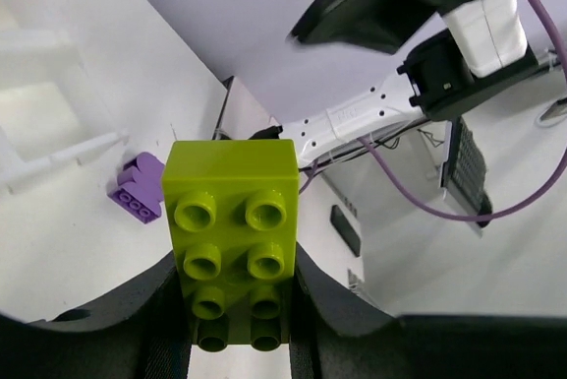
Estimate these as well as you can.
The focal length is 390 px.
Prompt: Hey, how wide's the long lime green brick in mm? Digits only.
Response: 32

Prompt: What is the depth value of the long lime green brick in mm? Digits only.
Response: 90

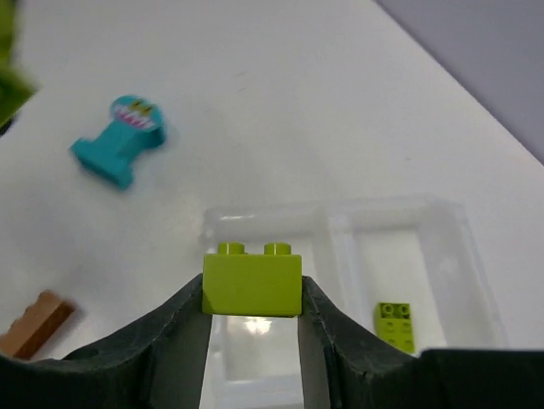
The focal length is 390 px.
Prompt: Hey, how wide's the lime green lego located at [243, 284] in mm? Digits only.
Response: 19

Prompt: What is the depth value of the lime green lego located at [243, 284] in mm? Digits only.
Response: 122

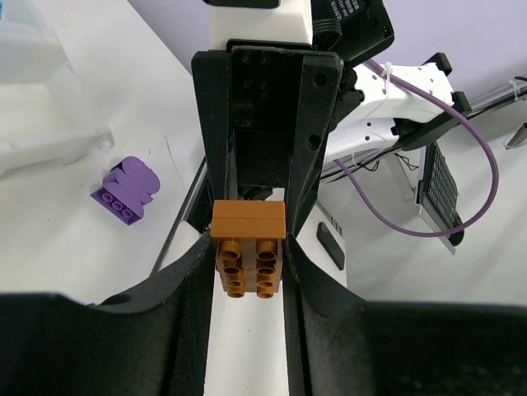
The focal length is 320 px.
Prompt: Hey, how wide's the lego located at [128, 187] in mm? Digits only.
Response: 61

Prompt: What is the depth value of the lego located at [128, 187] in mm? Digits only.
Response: 420

